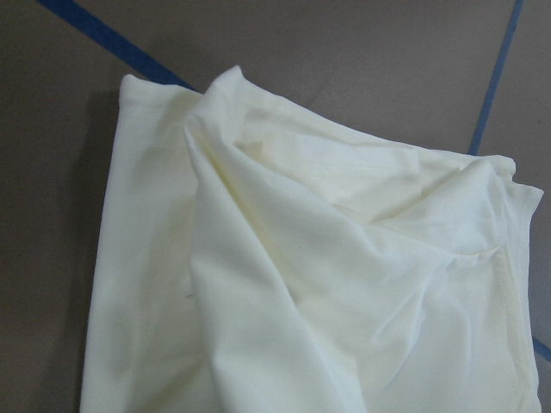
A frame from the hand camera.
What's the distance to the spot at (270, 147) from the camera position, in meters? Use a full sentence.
The z-distance from the camera to the spot at (270, 147) is 0.200 m.
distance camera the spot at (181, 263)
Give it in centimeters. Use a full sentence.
The spot at (181, 263) has a depth from the camera of 17.8 cm.
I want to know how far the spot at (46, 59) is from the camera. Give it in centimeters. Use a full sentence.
Looking through the camera, the spot at (46, 59) is about 15.6 cm away.
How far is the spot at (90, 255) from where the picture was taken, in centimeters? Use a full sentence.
The spot at (90, 255) lies at roughly 16.2 cm from the camera.
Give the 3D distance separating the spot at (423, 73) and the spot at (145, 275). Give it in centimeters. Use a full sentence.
The vector from the spot at (423, 73) to the spot at (145, 275) has a length of 21.6 cm.
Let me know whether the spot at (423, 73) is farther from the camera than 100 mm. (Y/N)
Y
